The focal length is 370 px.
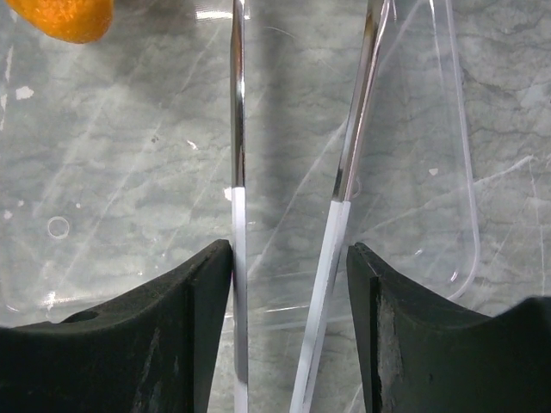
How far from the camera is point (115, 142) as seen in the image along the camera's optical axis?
18.7 centimetres

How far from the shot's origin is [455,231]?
0.174 metres

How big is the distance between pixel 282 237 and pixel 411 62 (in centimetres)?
10.4

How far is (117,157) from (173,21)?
7.0 cm

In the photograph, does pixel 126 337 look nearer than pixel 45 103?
Yes

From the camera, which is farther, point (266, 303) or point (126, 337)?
point (266, 303)

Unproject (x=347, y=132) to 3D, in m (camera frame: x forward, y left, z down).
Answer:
(0.176, -0.034, -0.036)

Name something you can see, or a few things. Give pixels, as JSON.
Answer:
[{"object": "clear tray", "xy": [104, 172]}]

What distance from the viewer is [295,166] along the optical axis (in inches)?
7.06

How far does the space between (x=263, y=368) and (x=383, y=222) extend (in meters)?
0.094

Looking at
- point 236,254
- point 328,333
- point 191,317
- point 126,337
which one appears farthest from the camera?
point 328,333

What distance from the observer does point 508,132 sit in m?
0.169

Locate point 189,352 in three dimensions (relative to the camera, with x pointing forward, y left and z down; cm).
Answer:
(9.9, 2.2, 3.8)

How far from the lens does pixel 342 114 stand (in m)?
0.176

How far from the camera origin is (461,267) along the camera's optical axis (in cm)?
17.4

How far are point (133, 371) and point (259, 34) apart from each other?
157 millimetres

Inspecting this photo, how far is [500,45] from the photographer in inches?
6.58

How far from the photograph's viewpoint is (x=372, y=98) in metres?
0.174
